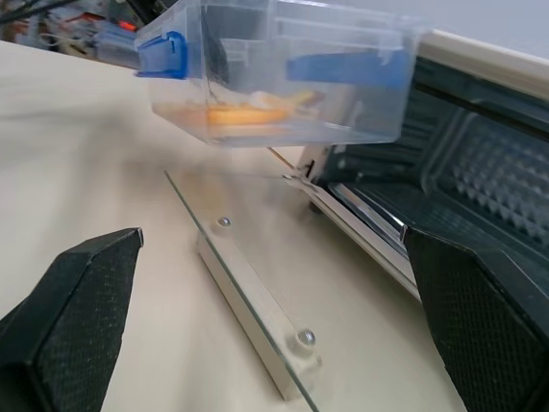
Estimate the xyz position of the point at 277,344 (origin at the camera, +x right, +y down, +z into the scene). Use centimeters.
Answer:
(0.1, 7.2, 19.8)

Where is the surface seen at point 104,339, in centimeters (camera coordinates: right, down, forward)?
(-3.4, 2.7, 7.4)

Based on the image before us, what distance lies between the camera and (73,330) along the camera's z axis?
62 millimetres

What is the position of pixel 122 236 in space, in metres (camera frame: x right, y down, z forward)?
(-0.035, 0.007, 0.086)

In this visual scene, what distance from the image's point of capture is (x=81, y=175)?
32.2 cm

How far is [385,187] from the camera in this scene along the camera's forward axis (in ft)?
1.413

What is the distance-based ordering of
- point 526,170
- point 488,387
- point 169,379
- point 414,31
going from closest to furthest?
point 488,387 < point 169,379 < point 414,31 < point 526,170

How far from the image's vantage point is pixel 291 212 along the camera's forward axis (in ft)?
1.255

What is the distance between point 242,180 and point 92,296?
13.67 inches

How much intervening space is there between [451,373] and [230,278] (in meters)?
0.166

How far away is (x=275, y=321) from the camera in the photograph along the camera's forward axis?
0.207 meters

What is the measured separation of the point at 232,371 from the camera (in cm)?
19.6

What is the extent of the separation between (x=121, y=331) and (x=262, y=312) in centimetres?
13.3

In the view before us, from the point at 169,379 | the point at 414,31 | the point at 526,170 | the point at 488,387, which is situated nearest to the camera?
the point at 488,387

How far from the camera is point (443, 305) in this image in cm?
8.3

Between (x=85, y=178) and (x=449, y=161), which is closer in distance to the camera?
(x=85, y=178)

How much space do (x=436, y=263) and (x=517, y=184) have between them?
1.251 feet

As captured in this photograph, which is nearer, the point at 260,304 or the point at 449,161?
the point at 260,304

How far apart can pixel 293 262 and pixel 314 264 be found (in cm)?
1.9

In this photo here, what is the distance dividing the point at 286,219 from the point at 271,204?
0.028 meters

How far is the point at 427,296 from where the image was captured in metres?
0.091

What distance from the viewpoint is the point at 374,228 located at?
0.336 metres
